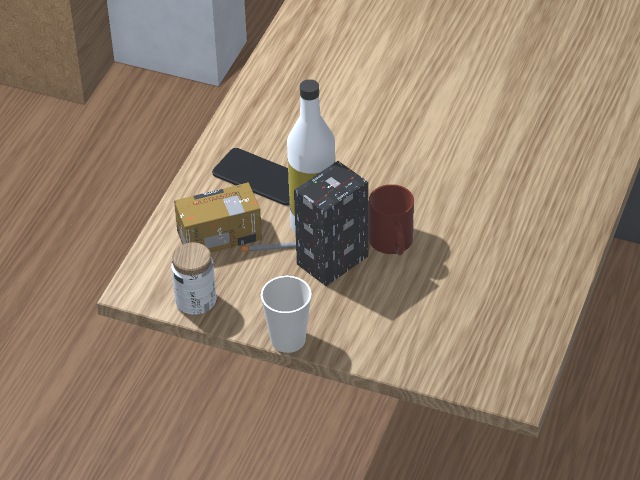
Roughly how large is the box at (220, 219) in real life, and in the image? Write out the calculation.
Physical span ≈ 13.9 cm
Opposite edges: (177, 230), (259, 210)
Span in the image = √((259 − 177)² + (230 − 210)²) = 84 px
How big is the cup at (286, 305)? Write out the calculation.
Physical span ≈ 11.9 cm
Opposite edges: (286, 276), (286, 352)
Span in the image = 352 − 276 = 76 px
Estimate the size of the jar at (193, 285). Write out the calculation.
Physical span ≈ 11.5 cm
Opposite edges: (190, 243), (196, 313)
Span in the image = √((196 − 190)² + (313 − 243)²) = 70 px
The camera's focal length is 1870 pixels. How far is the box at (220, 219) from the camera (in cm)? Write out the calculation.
Depth = focal length × physical span ÷ span in the image = 1870 × 13.9 ÷ 84 = 309.4 cm
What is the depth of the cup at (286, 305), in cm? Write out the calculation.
Depth = focal length × physical span ÷ span in the image = 1870 × 11.9 ÷ 76 = 292.8 cm
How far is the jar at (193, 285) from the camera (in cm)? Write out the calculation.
Depth = focal length × physical span ÷ span in the image = 1870 × 11.5 ÷ 70 = 307.2 cm
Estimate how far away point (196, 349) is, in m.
3.929
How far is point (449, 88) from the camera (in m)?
3.324
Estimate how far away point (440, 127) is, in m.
3.253
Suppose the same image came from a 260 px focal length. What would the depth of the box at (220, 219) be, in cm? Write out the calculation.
Depth = focal length × physical span ÷ span in the image = 260 × 13.9 ÷ 84 = 43.0 cm
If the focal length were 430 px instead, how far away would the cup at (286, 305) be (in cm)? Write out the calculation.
Depth = focal length × physical span ÷ span in the image = 430 × 11.9 ÷ 76 = 67.3 cm
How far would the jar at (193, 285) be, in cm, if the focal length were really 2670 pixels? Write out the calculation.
Depth = focal length × physical span ÷ span in the image = 2670 × 11.5 ÷ 70 = 438.6 cm
